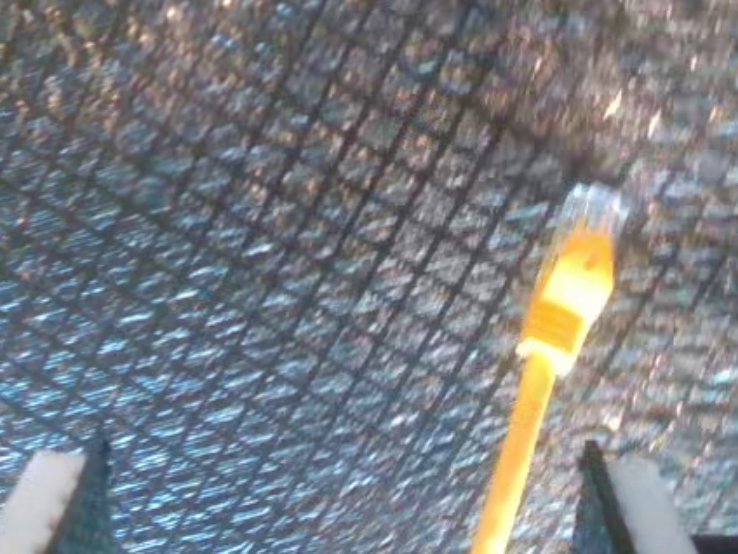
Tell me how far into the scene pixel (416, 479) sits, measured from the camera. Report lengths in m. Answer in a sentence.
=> Pixel (416, 479) sits about 0.238 meters away.
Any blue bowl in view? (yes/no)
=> no
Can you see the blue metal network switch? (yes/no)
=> no
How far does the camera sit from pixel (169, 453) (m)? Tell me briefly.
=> Close to 0.241 meters.
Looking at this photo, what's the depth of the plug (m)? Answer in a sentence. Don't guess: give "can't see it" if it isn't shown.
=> It's roughly 0.208 meters from the lens.
